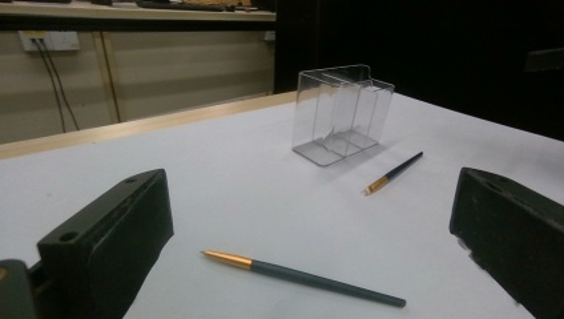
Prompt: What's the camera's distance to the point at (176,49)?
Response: roughly 1474mm

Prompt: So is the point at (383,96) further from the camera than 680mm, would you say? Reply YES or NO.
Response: NO

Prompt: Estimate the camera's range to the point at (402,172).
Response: roughly 351mm

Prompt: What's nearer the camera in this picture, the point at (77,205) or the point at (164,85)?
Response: the point at (77,205)

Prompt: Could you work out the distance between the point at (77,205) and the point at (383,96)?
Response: roughly 351mm

